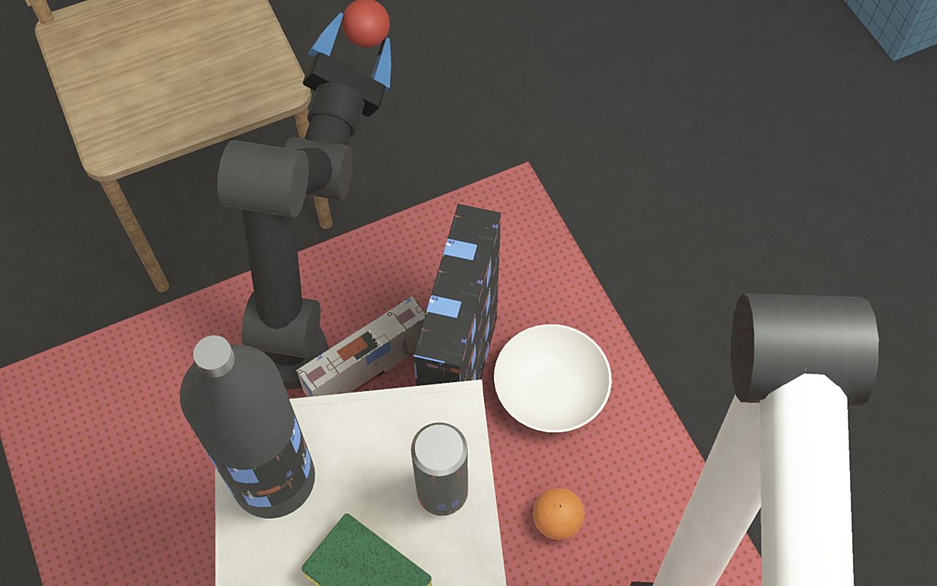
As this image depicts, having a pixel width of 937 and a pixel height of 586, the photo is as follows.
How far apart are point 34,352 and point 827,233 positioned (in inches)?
68.21

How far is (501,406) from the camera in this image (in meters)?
1.538

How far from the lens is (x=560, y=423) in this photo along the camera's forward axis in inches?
59.44

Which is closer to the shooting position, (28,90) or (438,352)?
(438,352)

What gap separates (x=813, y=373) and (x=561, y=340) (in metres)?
0.811

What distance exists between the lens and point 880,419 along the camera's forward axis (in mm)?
2314

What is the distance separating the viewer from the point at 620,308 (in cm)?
243.6

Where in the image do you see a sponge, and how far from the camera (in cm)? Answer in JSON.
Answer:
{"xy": [360, 559], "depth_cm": 111.8}

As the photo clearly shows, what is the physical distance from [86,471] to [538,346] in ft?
2.043

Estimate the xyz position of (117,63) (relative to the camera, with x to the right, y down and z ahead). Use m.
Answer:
(-0.669, -0.438, 2.169)

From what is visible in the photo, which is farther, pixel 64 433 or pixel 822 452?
pixel 64 433

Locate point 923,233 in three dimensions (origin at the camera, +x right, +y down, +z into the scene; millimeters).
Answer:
(1008, -132, 2518)

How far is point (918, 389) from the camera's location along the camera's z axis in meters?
2.345

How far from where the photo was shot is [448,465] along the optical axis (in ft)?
3.450

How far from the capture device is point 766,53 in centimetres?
275.5

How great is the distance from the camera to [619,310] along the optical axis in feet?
7.983

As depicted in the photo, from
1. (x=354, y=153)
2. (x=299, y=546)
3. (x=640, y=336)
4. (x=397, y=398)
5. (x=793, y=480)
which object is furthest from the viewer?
(x=354, y=153)

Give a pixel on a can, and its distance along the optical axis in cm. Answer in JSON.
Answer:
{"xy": [441, 468], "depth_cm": 105.0}

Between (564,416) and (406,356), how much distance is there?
232 mm
